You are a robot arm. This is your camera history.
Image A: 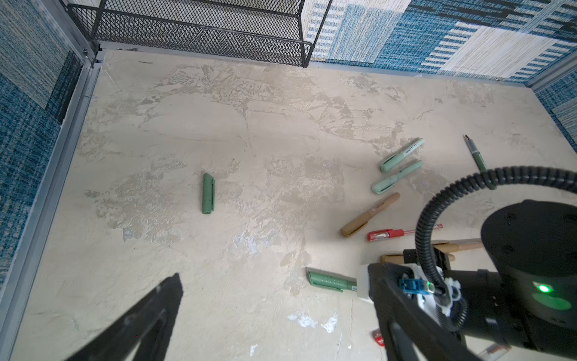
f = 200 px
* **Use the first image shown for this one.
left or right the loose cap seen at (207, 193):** left
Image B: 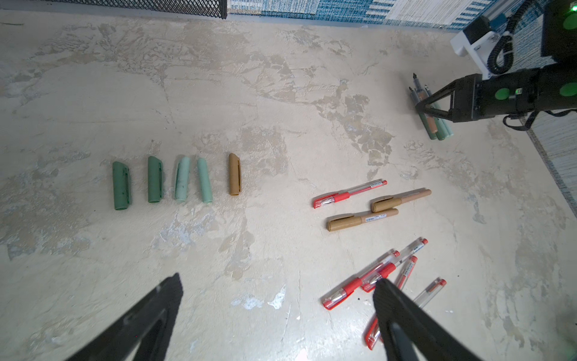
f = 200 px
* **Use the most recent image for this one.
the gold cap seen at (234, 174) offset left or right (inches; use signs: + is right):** -2.3
